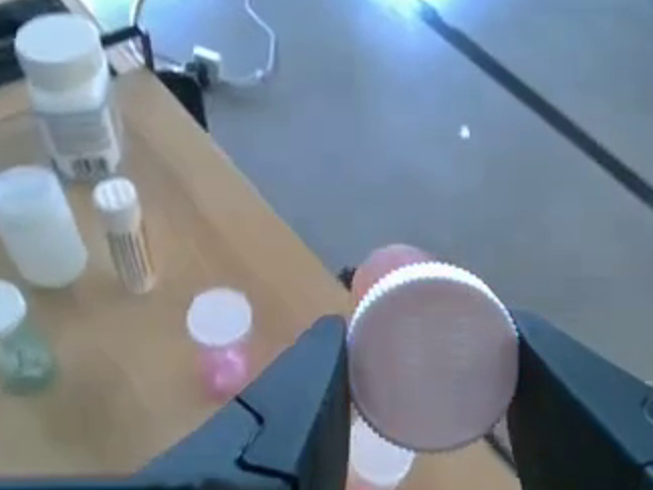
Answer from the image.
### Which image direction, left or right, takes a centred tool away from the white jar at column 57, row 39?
Right.

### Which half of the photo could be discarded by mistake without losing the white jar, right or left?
Right.

